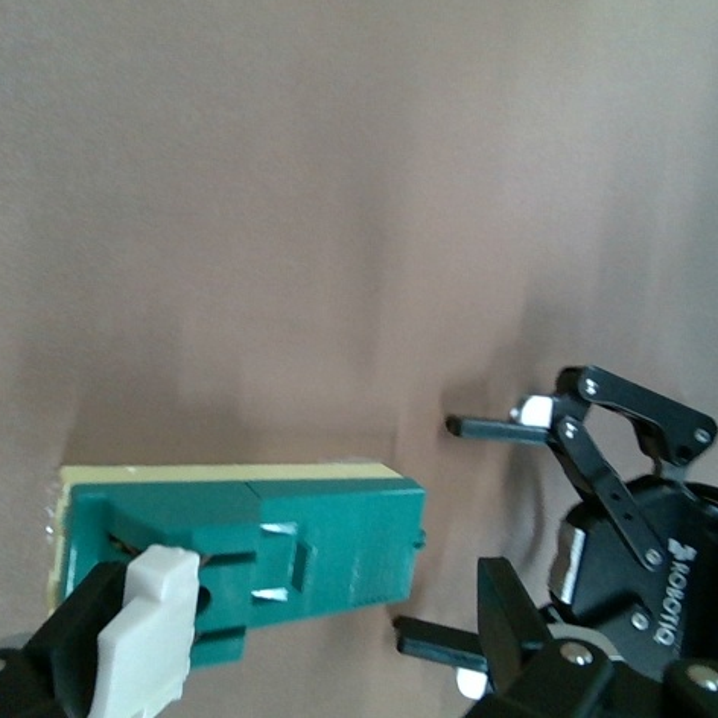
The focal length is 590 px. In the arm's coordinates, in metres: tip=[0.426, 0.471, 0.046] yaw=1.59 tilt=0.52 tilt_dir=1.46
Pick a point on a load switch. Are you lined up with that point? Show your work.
Load switch: pixel (265, 559)
Going straight down, the gripper lands at: (279, 542)
Offset right in the image ≈ -0.005 m
Offset up in the image ≈ -0.004 m
Image right, in the arm's axes = (cos(yaw), sin(yaw)) = (cos(1.59), sin(1.59)) = (-0.019, 1.000)
Image up, in the arm's axes = (-sin(yaw), cos(yaw)) = (-1.000, -0.019)
Move = offset right × image right + offset up × image up = -0.005 × (-0.019, 1.000) + (-0.004) × (-1.000, -0.019) = (0.004, -0.005) m
New position = tip + move = (0.426, 0.471) + (0.004, -0.005) = (0.430, 0.466) m
Length of the move = √(0.004² + (-0.005)²) = 0.006 m
Lined up (within 0.02 m)? 0.006 < 0.02, so yes
